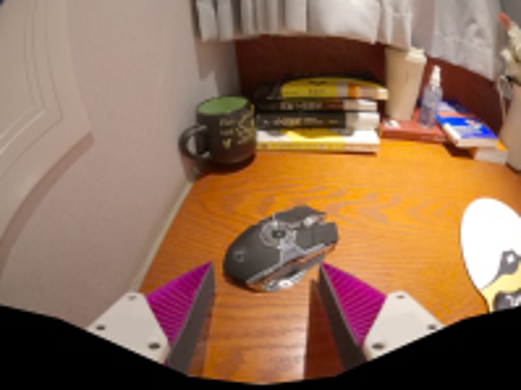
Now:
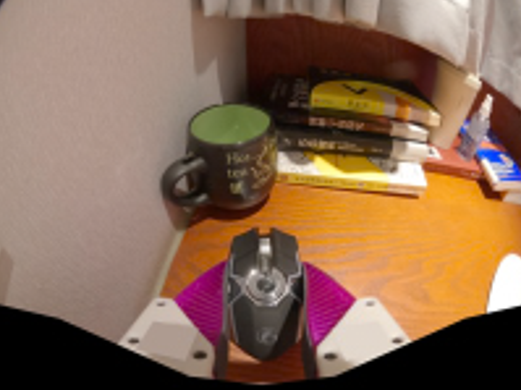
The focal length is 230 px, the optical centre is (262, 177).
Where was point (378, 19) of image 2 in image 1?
[307, 27]
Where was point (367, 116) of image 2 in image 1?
[324, 98]
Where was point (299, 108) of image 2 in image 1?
[275, 99]
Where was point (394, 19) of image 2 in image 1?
[317, 24]
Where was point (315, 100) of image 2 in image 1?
[285, 92]
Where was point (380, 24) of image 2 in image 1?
[310, 30]
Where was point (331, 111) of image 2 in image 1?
[297, 98]
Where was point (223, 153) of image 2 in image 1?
[218, 119]
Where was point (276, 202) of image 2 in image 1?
[259, 162]
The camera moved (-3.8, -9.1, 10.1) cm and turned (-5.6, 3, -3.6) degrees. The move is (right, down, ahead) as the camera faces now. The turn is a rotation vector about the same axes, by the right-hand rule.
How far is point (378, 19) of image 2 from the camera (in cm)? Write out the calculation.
Same point in image 1: (307, 27)
Lens distortion: too large to triangulate
Depth by eye: about 14.6 cm
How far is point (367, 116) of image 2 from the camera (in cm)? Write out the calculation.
Same point in image 1: (324, 98)
Lens distortion: too large to triangulate
Depth by eye: about 27.5 cm
